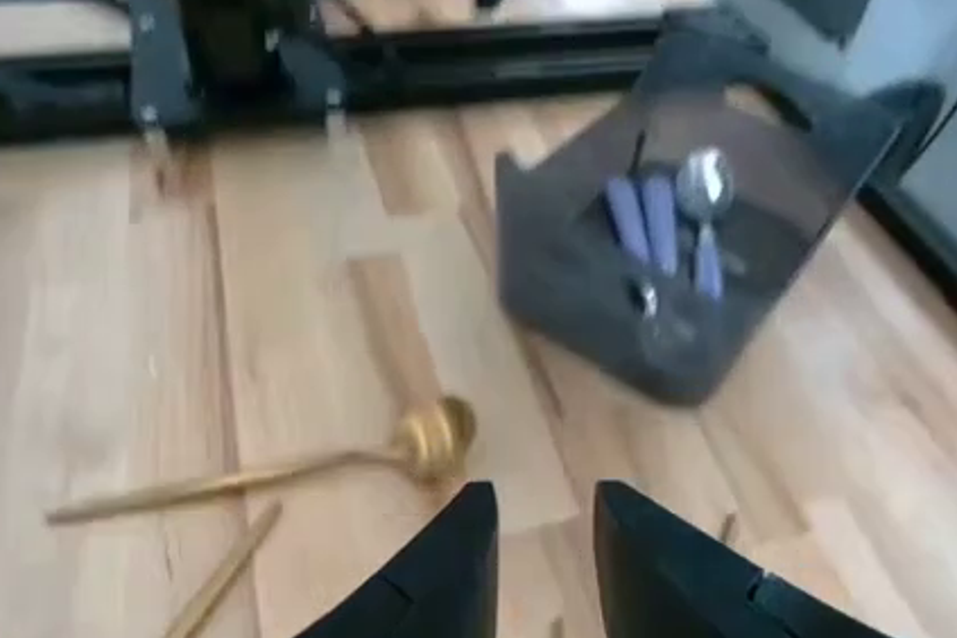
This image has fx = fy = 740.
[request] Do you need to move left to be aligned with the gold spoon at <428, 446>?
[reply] yes
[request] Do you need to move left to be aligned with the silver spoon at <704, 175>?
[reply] no
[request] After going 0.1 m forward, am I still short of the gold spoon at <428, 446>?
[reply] yes
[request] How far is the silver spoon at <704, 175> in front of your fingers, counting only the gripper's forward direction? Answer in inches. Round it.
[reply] 14 in
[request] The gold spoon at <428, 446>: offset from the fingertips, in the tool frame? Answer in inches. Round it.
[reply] left 1 in, down 3 in, forward 8 in
